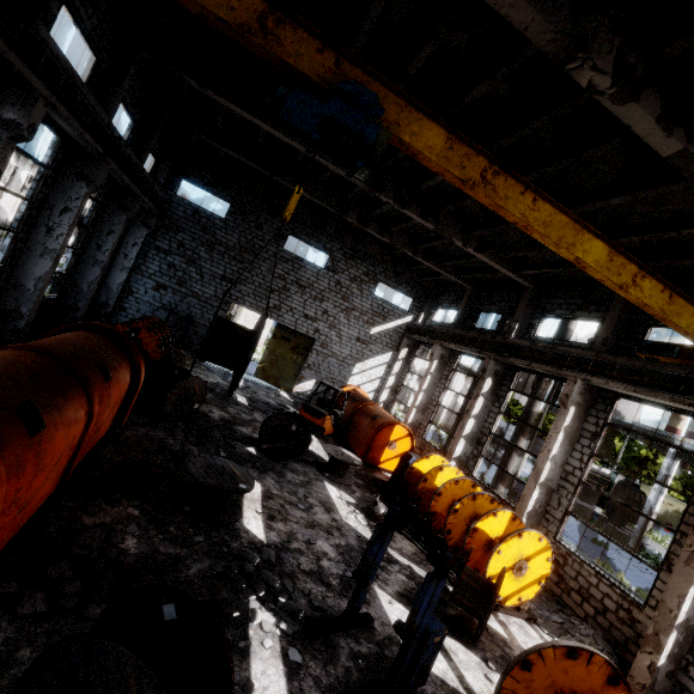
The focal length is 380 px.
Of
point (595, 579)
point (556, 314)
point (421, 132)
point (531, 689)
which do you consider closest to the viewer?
point (531, 689)

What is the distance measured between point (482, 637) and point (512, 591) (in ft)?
5.86

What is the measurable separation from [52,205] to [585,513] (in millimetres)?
36958

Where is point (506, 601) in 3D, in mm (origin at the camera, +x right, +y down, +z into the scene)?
(3862, 6137, 9433)

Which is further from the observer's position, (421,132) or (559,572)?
(559,572)

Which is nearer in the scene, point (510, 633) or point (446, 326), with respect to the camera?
point (510, 633)

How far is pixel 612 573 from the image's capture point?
59.5 feet

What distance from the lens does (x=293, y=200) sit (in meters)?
6.16

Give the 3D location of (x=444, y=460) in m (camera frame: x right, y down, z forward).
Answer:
(3.47, 4.01, 13.77)

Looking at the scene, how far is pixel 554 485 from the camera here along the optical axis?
1304 centimetres

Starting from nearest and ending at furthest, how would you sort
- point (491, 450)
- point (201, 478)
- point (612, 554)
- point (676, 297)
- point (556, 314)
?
point (201, 478), point (676, 297), point (556, 314), point (612, 554), point (491, 450)

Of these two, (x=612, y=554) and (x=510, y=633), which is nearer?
(x=510, y=633)

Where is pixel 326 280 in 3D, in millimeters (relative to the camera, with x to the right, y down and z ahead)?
(-1310, -4162, 23694)

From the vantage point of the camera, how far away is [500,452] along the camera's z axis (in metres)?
49.7

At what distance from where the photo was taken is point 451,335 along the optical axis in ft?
67.1

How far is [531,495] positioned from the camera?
506 inches

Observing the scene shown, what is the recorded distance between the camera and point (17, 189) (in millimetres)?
47971

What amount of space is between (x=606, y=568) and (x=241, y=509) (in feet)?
61.4

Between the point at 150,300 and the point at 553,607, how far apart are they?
71.6 ft

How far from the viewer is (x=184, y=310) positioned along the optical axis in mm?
21605

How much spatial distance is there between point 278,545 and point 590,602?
9190mm

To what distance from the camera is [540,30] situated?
586 centimetres

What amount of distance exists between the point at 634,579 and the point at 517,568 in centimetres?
1537
